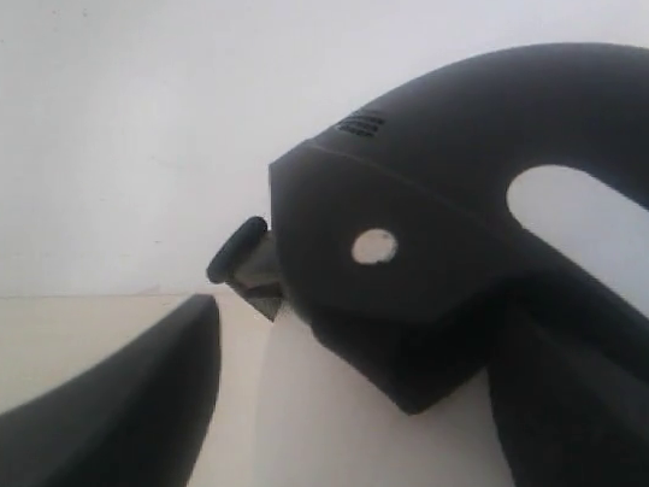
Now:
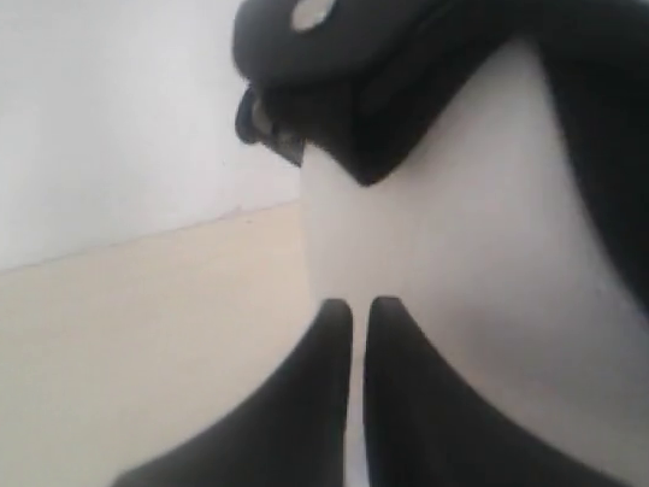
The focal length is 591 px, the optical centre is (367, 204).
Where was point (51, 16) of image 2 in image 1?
[20, 36]
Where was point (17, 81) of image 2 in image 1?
out of view
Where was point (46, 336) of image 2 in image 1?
out of view
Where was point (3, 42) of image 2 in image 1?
out of view
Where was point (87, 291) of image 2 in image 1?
out of view
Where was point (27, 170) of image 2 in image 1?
out of view
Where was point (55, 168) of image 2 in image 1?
out of view
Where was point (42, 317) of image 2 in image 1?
out of view
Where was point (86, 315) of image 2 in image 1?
out of view
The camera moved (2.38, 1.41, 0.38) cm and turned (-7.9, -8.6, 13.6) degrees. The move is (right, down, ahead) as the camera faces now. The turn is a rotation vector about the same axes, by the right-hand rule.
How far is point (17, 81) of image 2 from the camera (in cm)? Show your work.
Same point in image 1: out of view, so can't triangulate
Depth ≈ 48.2 cm
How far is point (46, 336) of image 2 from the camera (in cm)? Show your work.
Same point in image 1: out of view, so can't triangulate
Depth ≈ 48.8 cm
